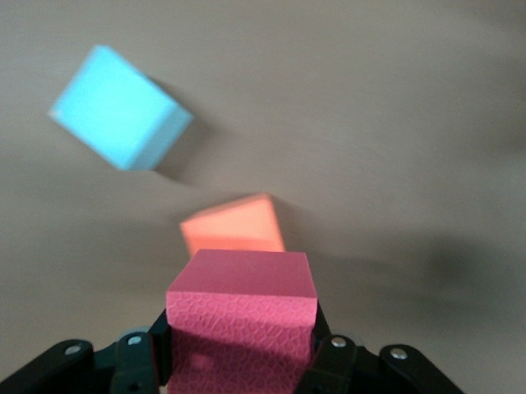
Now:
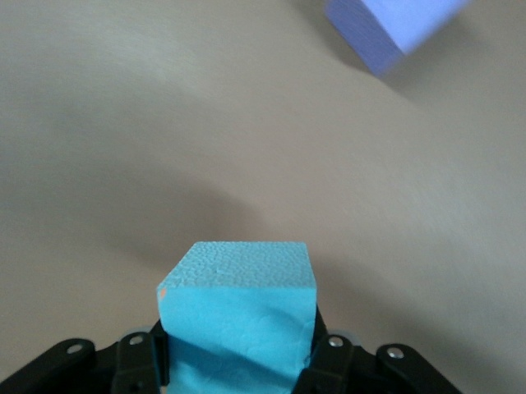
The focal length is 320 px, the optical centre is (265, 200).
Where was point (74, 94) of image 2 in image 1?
out of view
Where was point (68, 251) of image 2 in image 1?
[12, 192]
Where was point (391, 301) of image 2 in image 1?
[322, 145]
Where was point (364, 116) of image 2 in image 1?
out of view
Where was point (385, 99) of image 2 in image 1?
out of view
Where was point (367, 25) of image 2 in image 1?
out of view
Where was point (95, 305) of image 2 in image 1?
[54, 237]
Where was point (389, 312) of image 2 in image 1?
[324, 155]
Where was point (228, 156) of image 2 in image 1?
[134, 55]
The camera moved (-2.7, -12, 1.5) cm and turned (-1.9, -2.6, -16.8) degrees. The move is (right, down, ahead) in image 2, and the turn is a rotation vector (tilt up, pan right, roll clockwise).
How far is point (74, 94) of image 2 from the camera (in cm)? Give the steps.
Same point in image 1: out of view, so can't triangulate
Estimated depth ≈ 24.9 cm
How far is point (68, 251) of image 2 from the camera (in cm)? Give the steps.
Same point in image 1: (12, 192)
Lens distortion: small
Corrected for the turn = (12, 192) rotated by (1.9, 2.6, 16.8) degrees = (48, 113)
Shift in y = 113 − 251 = -138 px
Pixels from centre = 113 − 200 = -87 px
Depth = (focal length × move down − pixels from centre × move ahead) / shift = (320 × (-12) − (-87) × 1.5) / (-138) = (-3840 − (-130.5)) / (-138) = -3709.5 / (-138) = 26.9 cm
